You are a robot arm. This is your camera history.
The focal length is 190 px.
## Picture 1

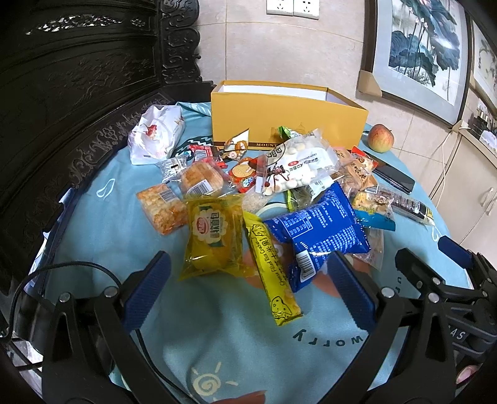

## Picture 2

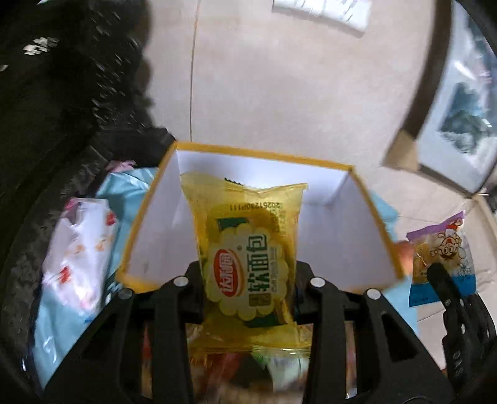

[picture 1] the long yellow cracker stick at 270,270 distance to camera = 0.17 m
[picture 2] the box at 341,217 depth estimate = 0.34 m
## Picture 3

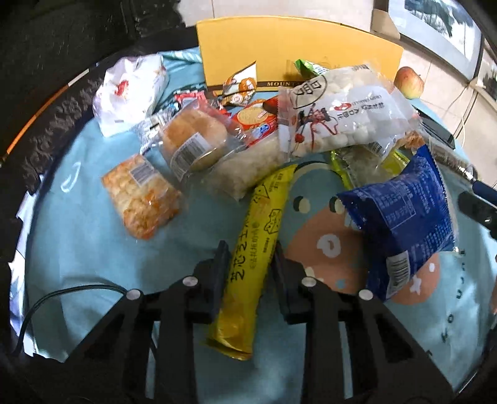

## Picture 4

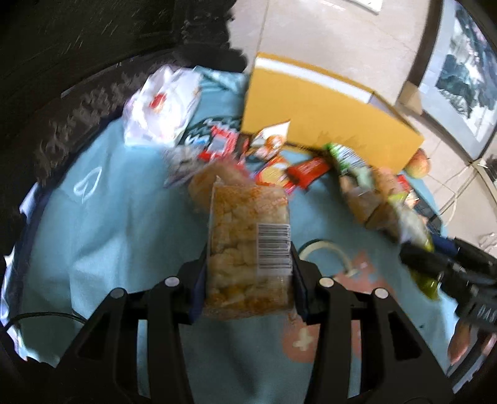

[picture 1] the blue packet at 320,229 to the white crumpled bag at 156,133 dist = 0.34 m
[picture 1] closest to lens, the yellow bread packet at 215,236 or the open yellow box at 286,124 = The yellow bread packet
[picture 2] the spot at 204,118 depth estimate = 0.37 m
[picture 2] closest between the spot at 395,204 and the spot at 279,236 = The spot at 279,236
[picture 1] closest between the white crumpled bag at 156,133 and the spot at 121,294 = The spot at 121,294
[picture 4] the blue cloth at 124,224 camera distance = 0.17 m
